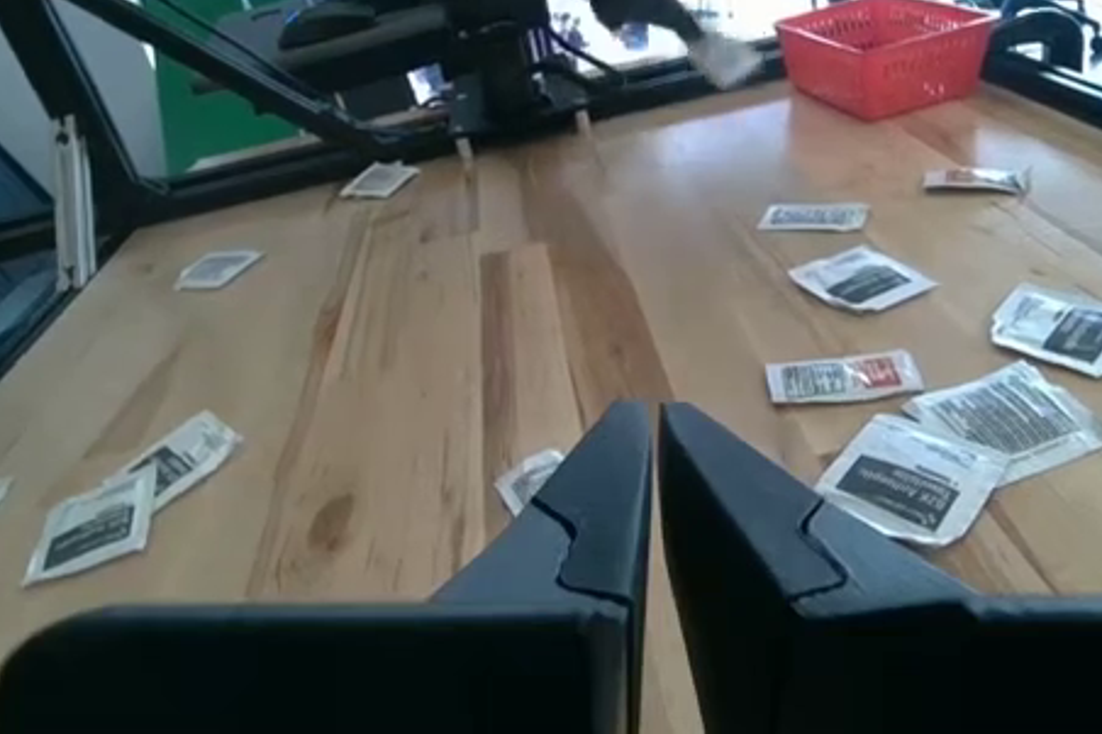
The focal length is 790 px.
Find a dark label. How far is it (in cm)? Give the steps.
Location: (881, 481)
Opposite edges: (849, 468), (947, 511)
Size in the image = √((947 − 849)² + (511 − 468)²) = 107 px
Physical size ≈ 3.6 cm
Distance from the camera = focal length × physical size ÷ size in the image = 790 × 3.6 ÷ 107 = 26.6 cm
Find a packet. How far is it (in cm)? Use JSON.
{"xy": [1088, 335], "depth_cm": 33.4}
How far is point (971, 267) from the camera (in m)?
0.396
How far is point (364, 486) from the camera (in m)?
0.342
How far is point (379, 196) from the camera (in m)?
0.650
